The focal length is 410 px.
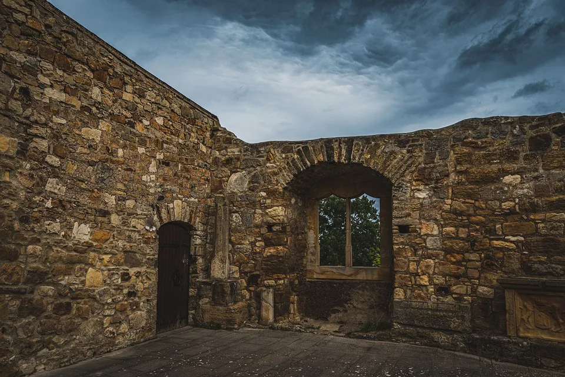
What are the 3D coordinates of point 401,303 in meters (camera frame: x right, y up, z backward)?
(1.60, -1.54, -5.54)

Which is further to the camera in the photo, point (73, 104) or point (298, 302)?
point (298, 302)

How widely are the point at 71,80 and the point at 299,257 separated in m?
4.22

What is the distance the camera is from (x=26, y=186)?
12.9ft

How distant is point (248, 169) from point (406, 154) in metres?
2.49

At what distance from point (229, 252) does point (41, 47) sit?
12.5 feet

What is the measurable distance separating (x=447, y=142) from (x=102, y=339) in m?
5.01

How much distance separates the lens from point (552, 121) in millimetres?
5176

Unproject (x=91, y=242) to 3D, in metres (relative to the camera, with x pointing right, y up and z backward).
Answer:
(-2.13, -0.60, -4.62)

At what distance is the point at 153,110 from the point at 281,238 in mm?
2654

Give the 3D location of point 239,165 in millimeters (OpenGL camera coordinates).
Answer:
(-700, 377, -6793)

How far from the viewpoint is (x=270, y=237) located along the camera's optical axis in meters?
6.49

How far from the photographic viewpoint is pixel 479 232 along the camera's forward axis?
5.36m

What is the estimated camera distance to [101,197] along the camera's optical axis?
477 centimetres

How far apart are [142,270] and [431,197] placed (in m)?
3.96

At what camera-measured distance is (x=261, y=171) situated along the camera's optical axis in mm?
6684

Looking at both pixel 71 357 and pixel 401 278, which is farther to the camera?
pixel 401 278

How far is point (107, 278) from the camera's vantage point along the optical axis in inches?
189

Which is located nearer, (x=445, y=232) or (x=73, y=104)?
(x=73, y=104)

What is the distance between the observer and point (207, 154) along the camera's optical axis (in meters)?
6.84

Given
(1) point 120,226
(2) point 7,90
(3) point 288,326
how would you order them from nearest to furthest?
(2) point 7,90, (1) point 120,226, (3) point 288,326

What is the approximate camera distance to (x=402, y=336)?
544 centimetres

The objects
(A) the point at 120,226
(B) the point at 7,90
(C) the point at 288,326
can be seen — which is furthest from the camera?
(C) the point at 288,326
